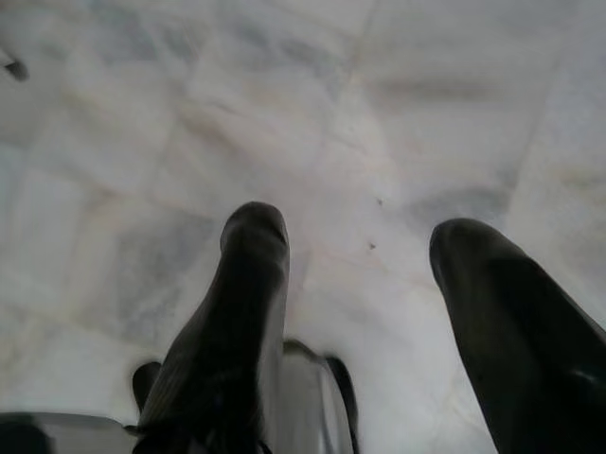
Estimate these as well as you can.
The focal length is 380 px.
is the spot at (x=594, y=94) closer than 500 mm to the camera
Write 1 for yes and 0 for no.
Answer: 0
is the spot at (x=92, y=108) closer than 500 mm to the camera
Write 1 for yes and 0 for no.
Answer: 0
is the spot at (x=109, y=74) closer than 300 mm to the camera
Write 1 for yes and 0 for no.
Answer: 0
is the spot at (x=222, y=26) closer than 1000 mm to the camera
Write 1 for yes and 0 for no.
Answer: 1
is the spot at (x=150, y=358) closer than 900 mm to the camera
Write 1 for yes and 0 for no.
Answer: 1
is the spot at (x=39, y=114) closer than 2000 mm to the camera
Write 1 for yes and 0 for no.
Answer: 1
